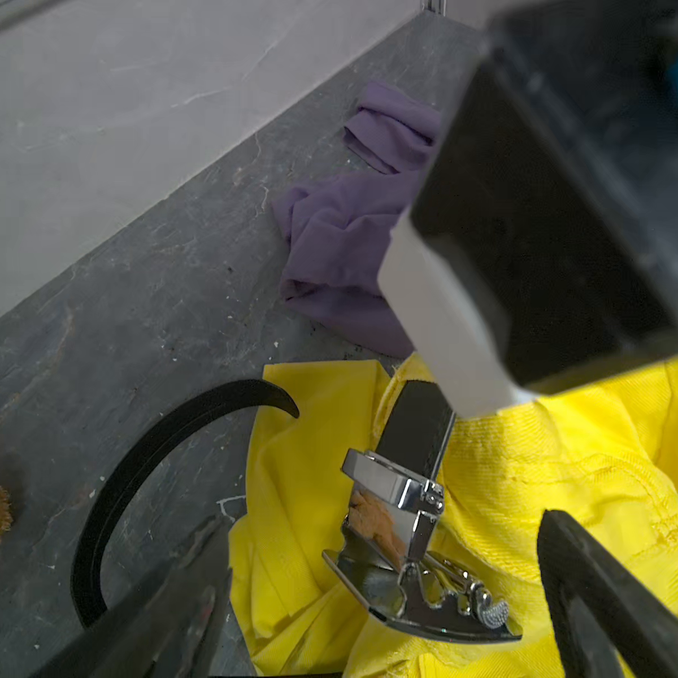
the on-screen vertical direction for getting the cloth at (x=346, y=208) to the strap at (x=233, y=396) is down
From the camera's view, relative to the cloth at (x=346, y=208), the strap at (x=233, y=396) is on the left.
